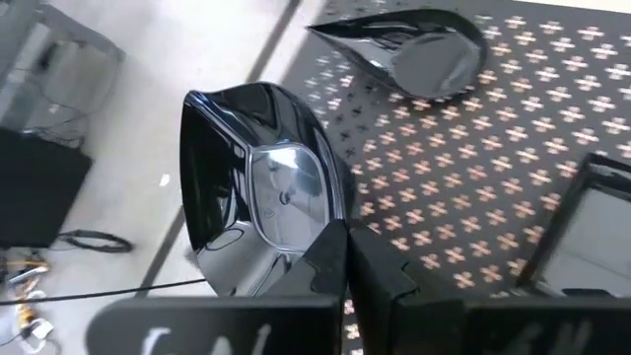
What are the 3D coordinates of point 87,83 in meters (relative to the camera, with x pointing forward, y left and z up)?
(1.999, 1.457, 0.621)

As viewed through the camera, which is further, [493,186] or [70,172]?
[70,172]

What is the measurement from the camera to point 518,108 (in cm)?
14.8

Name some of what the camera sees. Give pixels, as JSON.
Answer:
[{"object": "glossy black rounded dish", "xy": [258, 192]}]

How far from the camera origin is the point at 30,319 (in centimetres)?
178.9

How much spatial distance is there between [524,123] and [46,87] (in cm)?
250.8

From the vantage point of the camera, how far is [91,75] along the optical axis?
2.00 metres

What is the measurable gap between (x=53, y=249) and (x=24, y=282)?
0.28 metres

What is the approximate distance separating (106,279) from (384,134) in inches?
74.52

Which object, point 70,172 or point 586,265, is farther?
point 70,172

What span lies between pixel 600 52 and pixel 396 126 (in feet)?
0.30

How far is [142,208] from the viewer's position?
1.63 meters

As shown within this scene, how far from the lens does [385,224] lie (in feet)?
0.51

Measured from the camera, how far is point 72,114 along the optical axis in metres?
2.01

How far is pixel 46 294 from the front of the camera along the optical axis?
1.78 m

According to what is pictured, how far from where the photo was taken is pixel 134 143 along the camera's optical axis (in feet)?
5.88

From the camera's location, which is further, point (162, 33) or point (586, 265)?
point (162, 33)

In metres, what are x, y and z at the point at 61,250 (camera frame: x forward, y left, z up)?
(1.819, 1.474, -0.399)
